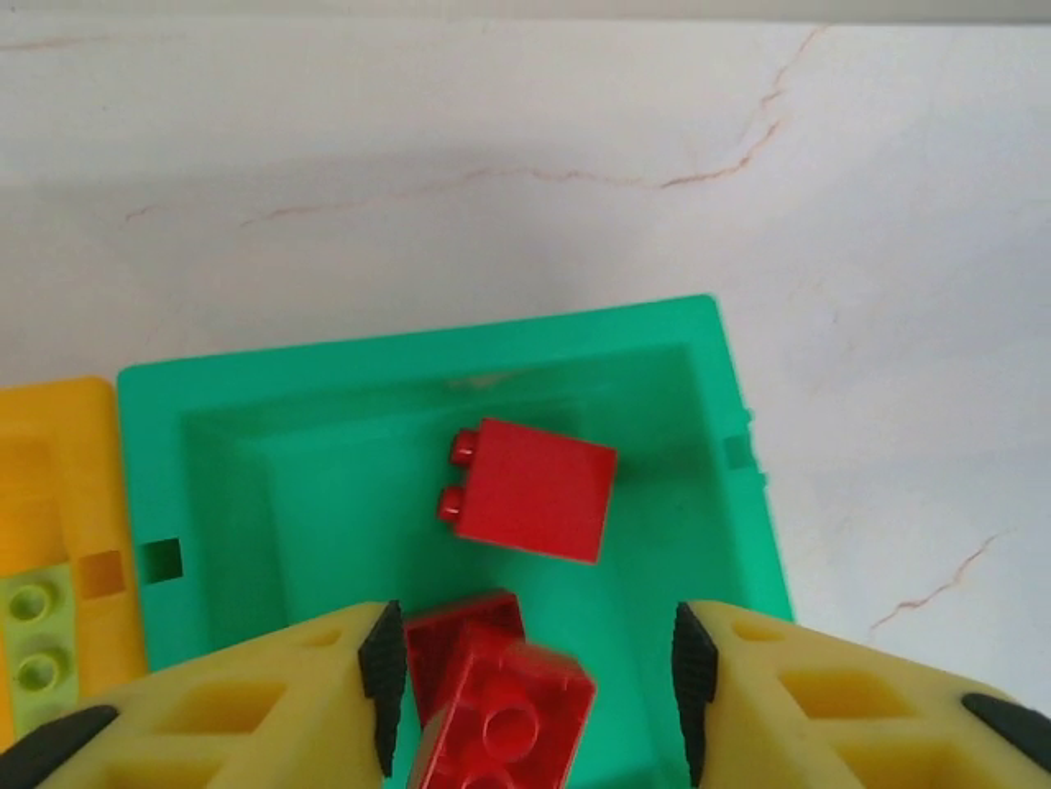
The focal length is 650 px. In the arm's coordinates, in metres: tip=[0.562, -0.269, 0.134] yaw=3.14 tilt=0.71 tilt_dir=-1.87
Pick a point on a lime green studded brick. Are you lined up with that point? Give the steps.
Lime green studded brick: pixel (36, 635)
Going straight down, the gripper lands at: (457, 588)
Offset right in the image: about -0.101 m
Offset up in the image: about -0.007 m
Image right, in the arm's axes = (cos(yaw), sin(yaw)) = (cos(3.14), sin(3.14)) = (-1.000, 0.002)
Image up, in the arm's axes = (-sin(yaw), cos(yaw)) = (-0.002, -1.000)
Move = offset right * image right + offset up * image up = -0.101 * (-1.000, 0.002) + (-0.007) * (-0.002, -1.000) = (0.101, 0.007) m
New position = tip + move = (0.562, -0.269) + (0.101, 0.007) = (0.663, -0.262) m
Distance to move = sqrt(0.101^2 + 0.007^2) = 0.101 m
Lined up (within 0.02 m)? 0.101 >= 0.02, so no
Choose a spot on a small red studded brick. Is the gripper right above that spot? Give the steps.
Small red studded brick: pixel (503, 724)
Going straight down, the gripper lands at: (457, 588)
Offset right in the image: about 0.006 m
Offset up in the image: about -0.028 m
Image right, in the arm's axes = (cos(yaw), sin(yaw)) = (cos(3.14), sin(3.14)) = (-1.000, 0.002)
Image up, in the arm's axes = (-sin(yaw), cos(yaw)) = (-0.002, -1.000)
Move = offset right * image right + offset up * image up = 0.006 * (-1.000, 0.002) + (-0.028) * (-0.002, -1.000) = (-0.006, 0.028) m
New position = tip + move = (0.562, -0.269) + (-0.006, 0.028) = (0.556, -0.241) m
Distance to move = sqrt((-0.006)^2 + 0.028^2) = 0.029 m
Lined up (within 0.02 m)? 0.029 >= 0.02, so no
